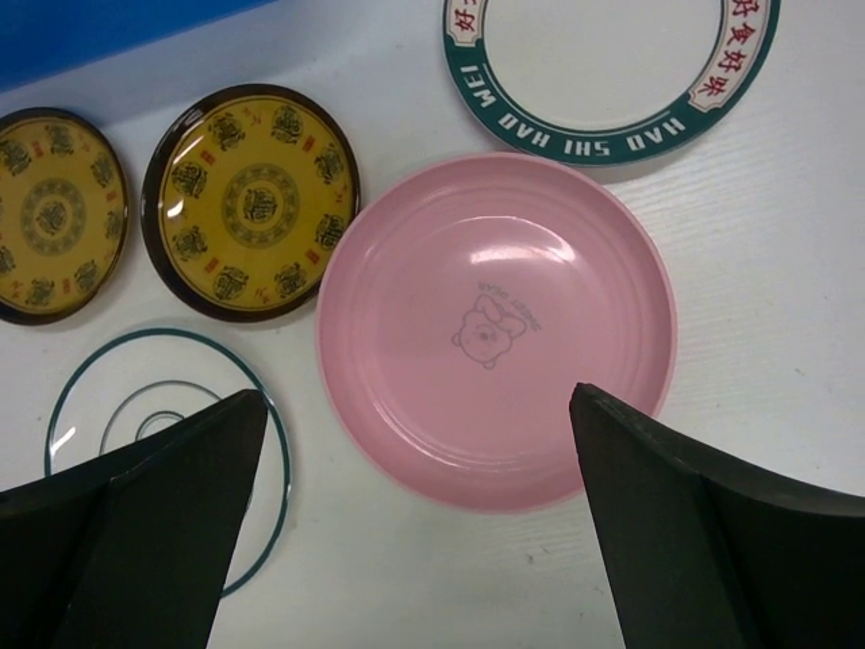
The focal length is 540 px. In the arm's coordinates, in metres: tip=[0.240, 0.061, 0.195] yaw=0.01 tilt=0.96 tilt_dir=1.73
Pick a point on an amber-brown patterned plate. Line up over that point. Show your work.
Amber-brown patterned plate: at (250, 195)
Spot straight below the gripper: (487, 380)
Offset right in the image ≈ -0.154 m
Offset up in the image ≈ 0.123 m
Image right, in the arm's axes = (cos(yaw), sin(yaw)) = (cos(0.01), sin(0.01)) = (1.000, 0.010)
Image up, in the arm's axes = (-sin(yaw), cos(yaw)) = (-0.010, 1.000)
Move = offset right × image right + offset up × image up = -0.154 × (1.000, 0.010) + 0.123 × (-0.010, 1.000) = (-0.155, 0.121) m
Target = tip + move = (0.240, 0.061) + (-0.155, 0.121) = (0.085, 0.182) m
Distance to move = √((-0.155)² + 0.121²) = 0.197 m
Lined up before moving (within 0.02 m)? 0.197 ≥ 0.02, so no
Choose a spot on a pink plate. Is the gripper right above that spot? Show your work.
Pink plate: at (496, 283)
Spot straight below the gripper: (487, 380)
Offset right in the image ≈ 0.007 m
Offset up in the image ≈ 0.059 m
Image right, in the arm's axes = (cos(yaw), sin(yaw)) = (cos(0.01), sin(0.01)) = (1.000, 0.010)
Image up, in the arm's axes = (-sin(yaw), cos(yaw)) = (-0.010, 1.000)
Move = offset right × image right + offset up × image up = 0.007 × (1.000, 0.010) + 0.059 × (-0.010, 1.000) = (0.006, 0.059) m
Target = tip + move = (0.240, 0.061) + (0.006, 0.059) = (0.246, 0.120) m
Distance to move = √(0.006² + 0.059²) = 0.059 m
Lined up (within 0.02 m)? 0.059 ≥ 0.02, so no
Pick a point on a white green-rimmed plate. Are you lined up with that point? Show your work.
White green-rimmed plate: at (577, 81)
Spot straight below the gripper: (487, 380)
Offset right in the image ≈ 0.058 m
Offset up in the image ≈ 0.177 m
Image right, in the arm's axes = (cos(yaw), sin(yaw)) = (cos(0.01), sin(0.01)) = (1.000, 0.010)
Image up, in the arm's axes = (-sin(yaw), cos(yaw)) = (-0.010, 1.000)
Move = offset right × image right + offset up × image up = 0.058 × (1.000, 0.010) + 0.177 × (-0.010, 1.000) = (0.056, 0.178) m
Target = tip + move = (0.240, 0.061) + (0.056, 0.178) = (0.296, 0.239) m
Distance to move = √(0.056² + 0.178²) = 0.187 m
Lined up (within 0.02 m)? 0.187 ≥ 0.02, so no
